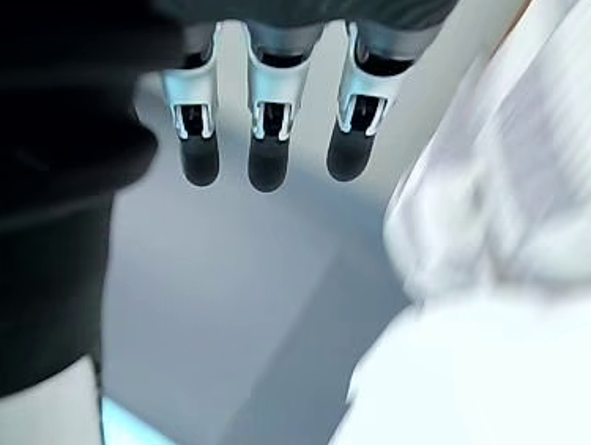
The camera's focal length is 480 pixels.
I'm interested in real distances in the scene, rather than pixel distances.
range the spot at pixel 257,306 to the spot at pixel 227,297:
0.10 m
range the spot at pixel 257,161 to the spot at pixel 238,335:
1.29 m
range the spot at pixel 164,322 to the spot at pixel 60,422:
1.42 m
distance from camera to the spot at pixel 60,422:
0.07 m
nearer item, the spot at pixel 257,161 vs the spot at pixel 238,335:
The spot at pixel 257,161
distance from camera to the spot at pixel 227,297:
1.43 m
